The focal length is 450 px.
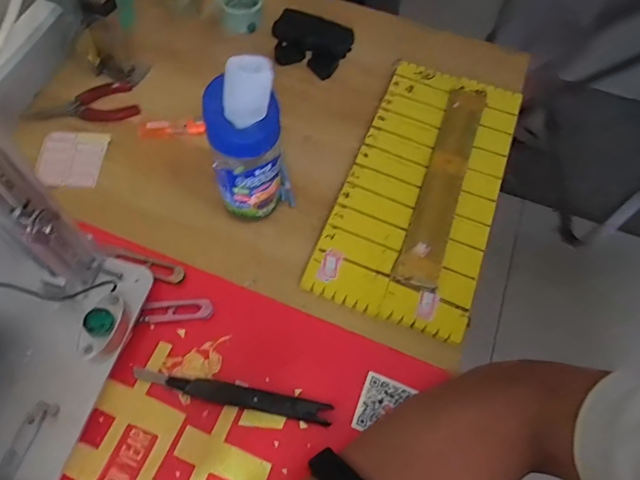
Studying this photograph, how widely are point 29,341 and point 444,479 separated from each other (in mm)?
362

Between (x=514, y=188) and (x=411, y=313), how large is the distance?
1.11m

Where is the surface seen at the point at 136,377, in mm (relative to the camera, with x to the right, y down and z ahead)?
(-162, 122, 391)

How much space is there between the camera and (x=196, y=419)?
382 millimetres

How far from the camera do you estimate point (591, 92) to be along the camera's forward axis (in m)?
1.51

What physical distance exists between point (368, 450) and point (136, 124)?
43.7 centimetres

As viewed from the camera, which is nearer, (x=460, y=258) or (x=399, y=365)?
(x=399, y=365)

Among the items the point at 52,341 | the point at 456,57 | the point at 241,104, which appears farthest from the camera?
the point at 456,57

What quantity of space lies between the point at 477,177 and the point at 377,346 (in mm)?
229

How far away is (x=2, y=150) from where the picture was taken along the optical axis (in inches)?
10.75

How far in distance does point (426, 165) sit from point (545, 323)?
3.482 feet

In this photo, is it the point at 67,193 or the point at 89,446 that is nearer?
the point at 89,446

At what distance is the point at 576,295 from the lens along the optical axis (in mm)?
1302

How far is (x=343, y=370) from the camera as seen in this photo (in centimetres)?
41.4

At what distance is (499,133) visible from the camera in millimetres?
554

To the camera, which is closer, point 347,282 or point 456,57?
point 347,282

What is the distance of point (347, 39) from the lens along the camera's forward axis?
2.006ft

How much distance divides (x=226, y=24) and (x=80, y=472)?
0.56 m

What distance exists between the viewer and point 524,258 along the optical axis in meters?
1.31

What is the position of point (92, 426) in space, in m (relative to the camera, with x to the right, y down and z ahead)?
(-0.192, 0.157, 0.371)

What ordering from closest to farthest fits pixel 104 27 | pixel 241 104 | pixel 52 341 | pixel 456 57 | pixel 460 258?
pixel 241 104
pixel 52 341
pixel 460 258
pixel 104 27
pixel 456 57

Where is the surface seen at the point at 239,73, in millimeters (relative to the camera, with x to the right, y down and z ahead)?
(-59, -121, 325)

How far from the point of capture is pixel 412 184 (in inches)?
19.98
